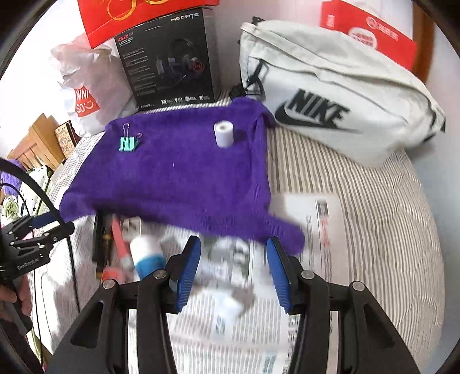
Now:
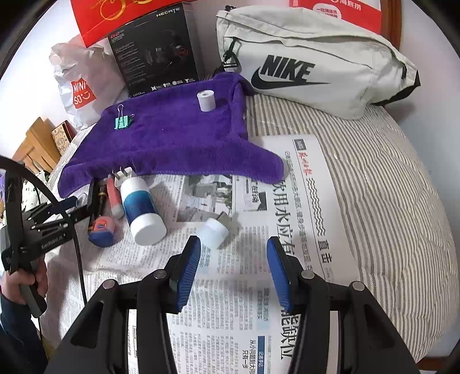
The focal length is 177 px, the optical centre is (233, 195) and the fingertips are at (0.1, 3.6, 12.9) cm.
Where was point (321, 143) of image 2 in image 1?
[342, 203]
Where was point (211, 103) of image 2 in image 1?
[228, 139]
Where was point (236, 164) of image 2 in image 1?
[254, 233]
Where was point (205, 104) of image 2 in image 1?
[222, 139]
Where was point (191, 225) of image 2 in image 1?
[207, 292]
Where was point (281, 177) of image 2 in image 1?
[300, 249]
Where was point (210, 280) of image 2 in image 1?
[225, 346]
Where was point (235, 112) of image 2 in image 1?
[255, 158]
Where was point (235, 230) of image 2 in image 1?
[249, 302]
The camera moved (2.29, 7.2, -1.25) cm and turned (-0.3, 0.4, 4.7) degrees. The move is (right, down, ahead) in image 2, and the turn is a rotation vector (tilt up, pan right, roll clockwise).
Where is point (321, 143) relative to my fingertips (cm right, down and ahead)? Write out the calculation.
Same point in image 1: (342, 203)
Lens distortion: too large to triangulate
Depth by eye ≈ 22.2 cm
Right of the camera ≈ 12.4 cm
Down from the camera ≈ -7.4 cm
From the fingertips = (right, down, depth) - fingertips = (12.4, -7.4, 22.2) - (0.1, 3.6, 12.9) = (12.3, -11.0, 9.3) cm
Would closing now pinch that exact spot? no
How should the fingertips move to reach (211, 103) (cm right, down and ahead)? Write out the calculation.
Same point in image 1: (228, 139)
Lens distortion: too large to triangulate
Depth by eye ≈ 27.4 cm
Right of the camera ≈ -3.9 cm
Down from the camera ≈ -15.9 cm
From the fingertips = (right, down, depth) - fingertips = (-3.9, -15.9, 27.4) - (0.1, 3.6, 12.9) = (-4.0, -19.5, 14.5) cm
Would closing now pinch that exact spot? no
